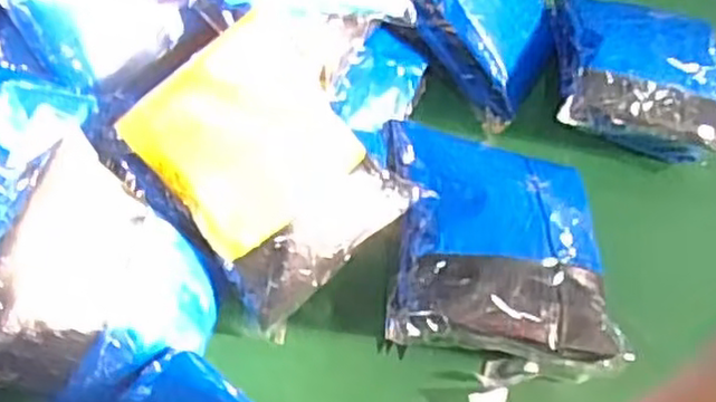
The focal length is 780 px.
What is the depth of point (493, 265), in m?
0.778
